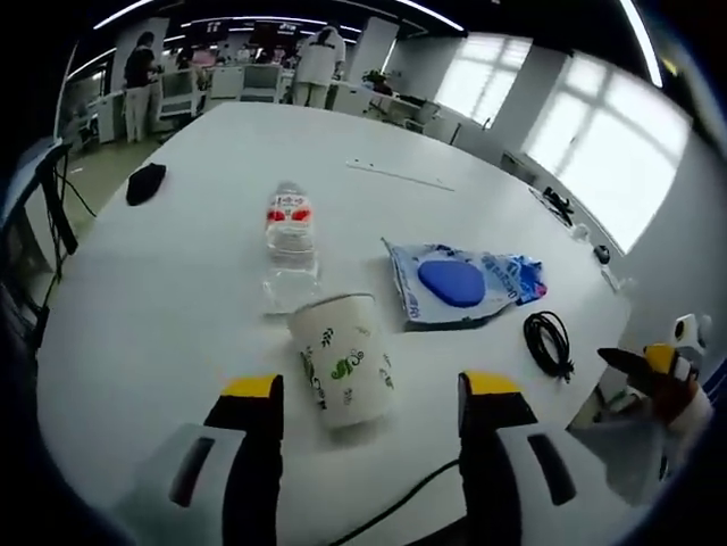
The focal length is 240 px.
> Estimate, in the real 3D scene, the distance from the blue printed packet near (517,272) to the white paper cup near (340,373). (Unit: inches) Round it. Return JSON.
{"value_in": 13}
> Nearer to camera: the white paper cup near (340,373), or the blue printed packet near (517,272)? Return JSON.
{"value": "white paper cup"}
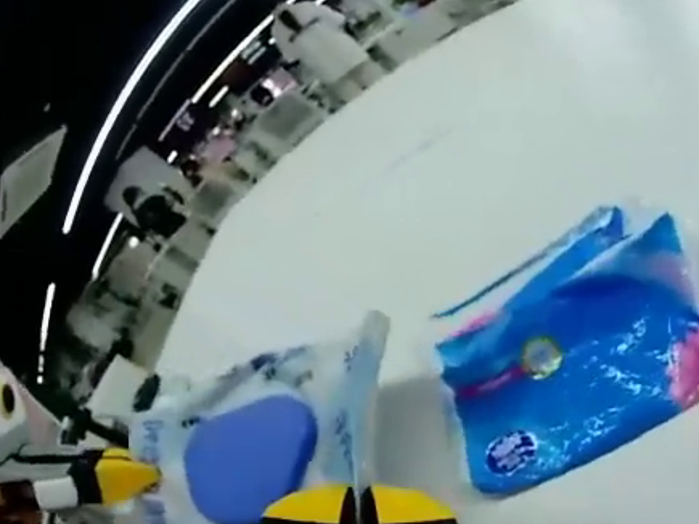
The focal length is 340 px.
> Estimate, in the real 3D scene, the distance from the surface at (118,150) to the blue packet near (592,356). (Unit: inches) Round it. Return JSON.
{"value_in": 214}
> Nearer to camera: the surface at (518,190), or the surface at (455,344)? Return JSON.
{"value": "surface at (455,344)"}
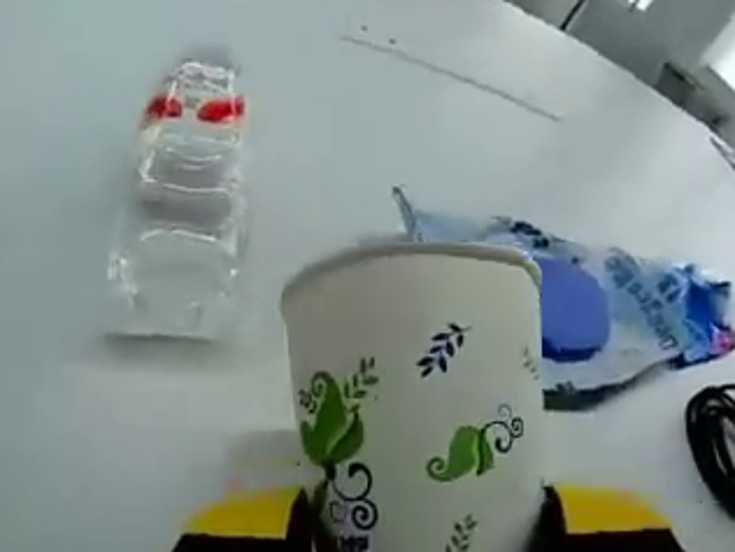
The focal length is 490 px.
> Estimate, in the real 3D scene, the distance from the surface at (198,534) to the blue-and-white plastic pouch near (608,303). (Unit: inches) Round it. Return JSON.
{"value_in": 12}
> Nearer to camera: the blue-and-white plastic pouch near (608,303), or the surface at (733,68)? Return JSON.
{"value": "blue-and-white plastic pouch near (608,303)"}
